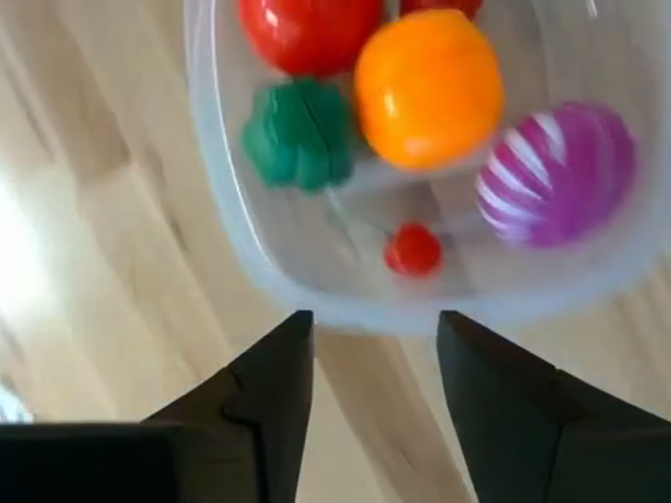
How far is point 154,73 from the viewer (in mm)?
223

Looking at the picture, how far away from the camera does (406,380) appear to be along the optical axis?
0.736ft

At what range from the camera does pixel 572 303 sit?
0.197m

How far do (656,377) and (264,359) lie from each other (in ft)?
0.646

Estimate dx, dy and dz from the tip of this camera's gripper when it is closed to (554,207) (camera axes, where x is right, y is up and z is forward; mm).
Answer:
(59, 34, 37)

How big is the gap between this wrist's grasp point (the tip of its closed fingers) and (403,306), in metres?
0.109

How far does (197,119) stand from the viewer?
0.731 feet

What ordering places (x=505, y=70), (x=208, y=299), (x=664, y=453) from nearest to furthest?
(x=664, y=453) → (x=505, y=70) → (x=208, y=299)

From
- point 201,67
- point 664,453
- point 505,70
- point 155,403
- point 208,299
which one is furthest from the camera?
point 155,403

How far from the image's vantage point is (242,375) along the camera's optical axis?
7.2 centimetres

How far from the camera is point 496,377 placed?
7.5 cm

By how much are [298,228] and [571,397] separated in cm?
16.8

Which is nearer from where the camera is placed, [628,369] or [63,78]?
[628,369]

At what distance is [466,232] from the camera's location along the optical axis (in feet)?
0.663

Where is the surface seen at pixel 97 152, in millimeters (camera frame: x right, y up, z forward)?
(-126, 52, 240)

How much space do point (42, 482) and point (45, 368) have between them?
29.0 cm

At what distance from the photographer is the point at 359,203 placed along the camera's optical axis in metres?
0.211

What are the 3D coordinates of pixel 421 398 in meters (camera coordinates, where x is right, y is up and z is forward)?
(0.043, -0.073, 0.224)

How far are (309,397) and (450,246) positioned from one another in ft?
0.414

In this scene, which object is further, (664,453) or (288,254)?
(288,254)

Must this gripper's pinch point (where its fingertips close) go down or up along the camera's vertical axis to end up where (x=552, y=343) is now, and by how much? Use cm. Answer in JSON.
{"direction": "down", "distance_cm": 2.1}

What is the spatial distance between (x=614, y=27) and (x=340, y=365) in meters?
0.189

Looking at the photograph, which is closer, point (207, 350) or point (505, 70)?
point (505, 70)

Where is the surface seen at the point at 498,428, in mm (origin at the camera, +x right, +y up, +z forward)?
(27, -30, 75)

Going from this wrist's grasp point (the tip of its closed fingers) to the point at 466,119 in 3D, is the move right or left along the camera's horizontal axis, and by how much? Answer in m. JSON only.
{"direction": "right", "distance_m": 0.032}

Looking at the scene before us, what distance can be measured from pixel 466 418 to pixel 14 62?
282mm

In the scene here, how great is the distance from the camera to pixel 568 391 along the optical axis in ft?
0.218
